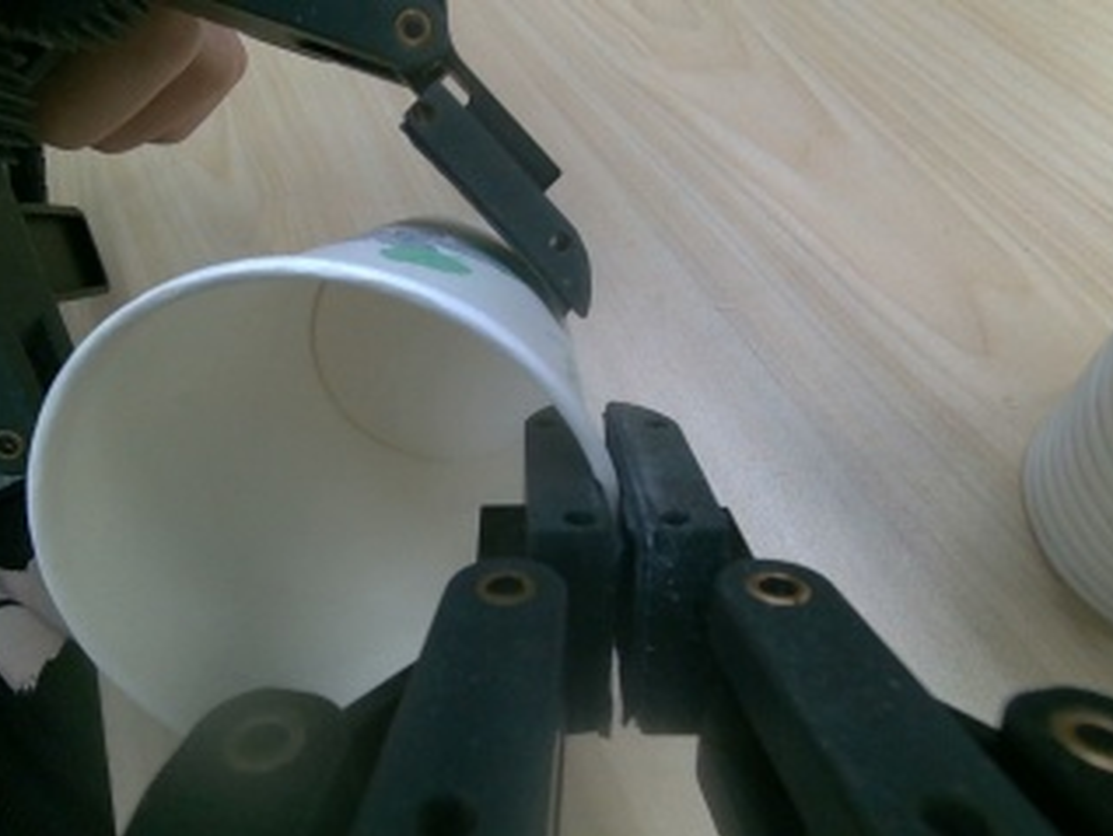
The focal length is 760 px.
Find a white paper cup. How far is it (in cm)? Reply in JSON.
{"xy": [278, 442], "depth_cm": 14.2}
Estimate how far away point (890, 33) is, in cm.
25.3
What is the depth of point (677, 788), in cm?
15.7
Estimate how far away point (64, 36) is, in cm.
11.0
